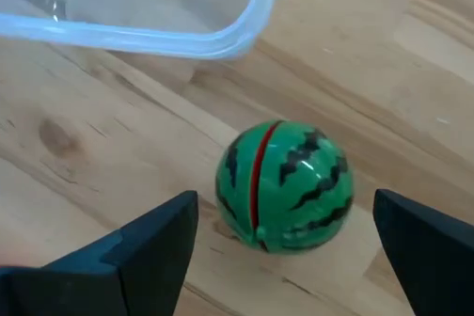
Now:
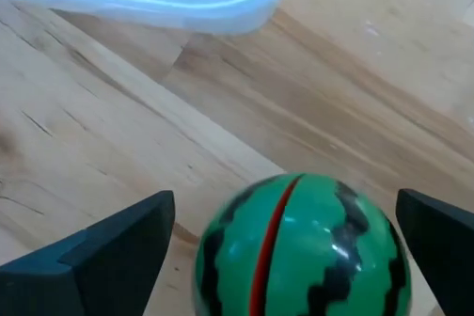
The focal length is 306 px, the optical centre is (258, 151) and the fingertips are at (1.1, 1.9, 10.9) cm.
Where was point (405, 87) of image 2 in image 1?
[354, 89]
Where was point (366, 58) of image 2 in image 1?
[324, 70]
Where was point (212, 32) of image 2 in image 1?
[214, 58]
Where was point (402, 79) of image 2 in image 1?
[352, 83]
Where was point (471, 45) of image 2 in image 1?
[398, 57]
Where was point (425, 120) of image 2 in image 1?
[370, 112]
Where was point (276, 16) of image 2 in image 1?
[259, 44]
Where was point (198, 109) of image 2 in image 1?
[209, 112]
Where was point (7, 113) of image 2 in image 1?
[75, 122]
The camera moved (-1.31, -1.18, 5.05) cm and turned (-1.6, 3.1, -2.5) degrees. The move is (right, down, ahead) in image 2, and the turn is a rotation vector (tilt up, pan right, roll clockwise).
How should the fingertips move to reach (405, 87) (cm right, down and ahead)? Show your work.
Match in image 1: (354, 89)
Lens distortion: small
Corrected for the turn = (354, 89) rotated by (1.6, -3.1, 2.5) degrees = (339, 85)
Parallax in x = 339 - 405 = -66 px
Pixels from centre = 339 - 258 = 81 px
Depth = (focal length · move right - pixels from centre · move ahead) / parallax = (306 · (-1.31) - 81 · 5.05) / (-66) = (-400.86 - 409.05) / (-66) = -809.91 / (-66) = 12.3 cm
Right of the camera = (x - centre x) · depth / focal length = (405 - 258) · 12.3 / 306 = 5.9 cm
Down from the camera = (y - centre y) · depth / focal length = (87 - 151) · 12.3 / 306 = -2.6 cm
From the fingertips = (right, down, depth) - fingertips = (5.9, -2.6, 12.3) - (1.1, 1.9, 10.9) = (4.8, -4.5, 1.4) cm
If I closed now, would that point be between the fingertips? no
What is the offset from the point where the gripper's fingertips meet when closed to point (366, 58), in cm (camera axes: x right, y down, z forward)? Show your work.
Match in image 1: (324, 70)
Lens distortion: small
Corrected for the turn = (324, 70) rotated by (1.6, -3.1, 2.5) degrees = (311, 64)
Parallax in x = 311 - 366 = -55 px
Pixels from centre = 311 - 258 = 53 px
Depth = (focal length · move right - pixels from centre · move ahead) / parallax = (306 · (-1.31) - 53 · 5.05) / (-55) = (-400.86 - 267.65) / (-55) = -668.51 / (-55) = 12.2 cm
Right of the camera = (x - centre x) · depth / focal length = (366 - 258) · 12.2 / 306 = 4.3 cm
Down from the camera = (y - centre y) · depth / focal length = (58 - 151) · 12.2 / 306 = -3.7 cm
From the fingertips = (right, down, depth) - fingertips = (4.3, -3.7, 12.2) - (1.1, 1.9, 10.9) = (3.2, -5.6, 1.3) cm
If I closed now, would that point be between the fingertips? no
